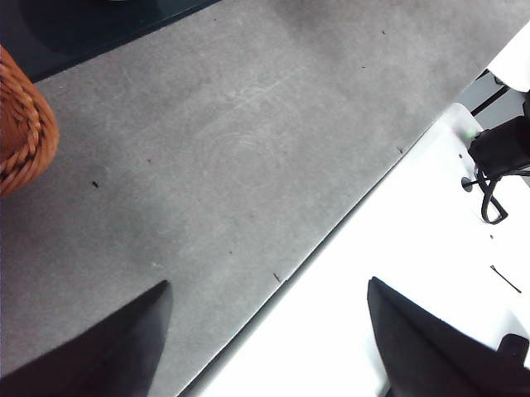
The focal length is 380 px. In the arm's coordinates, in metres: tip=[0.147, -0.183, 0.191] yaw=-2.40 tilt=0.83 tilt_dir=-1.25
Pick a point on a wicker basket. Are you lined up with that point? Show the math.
Wicker basket: pixel (28, 127)
Where the gripper would land if lowered straight down: (174, 323)
Gap right in the image ≈ -0.101 m
Gap up in the image ≈ 0.095 m
Image right, in the arm's axes = (cos(yaw), sin(yaw)) = (cos(-2.40), sin(-2.40)) = (-0.737, -0.675)
Image up, in the arm's axes = (-sin(yaw), cos(yaw)) = (0.675, -0.737)
Move = gap right * image right + gap up * image up = -0.101 * (-0.737, -0.675) + 0.095 * (0.675, -0.737) = (0.139, -0.002) m
Goal = tip + move = (0.147, -0.183) + (0.139, -0.002) = (0.286, -0.185) m
Distance to move = sqrt(0.139^2 + (-0.002)^2) = 0.139 m
Lined up (within 0.02 m)? 0.139 >= 0.02, so no
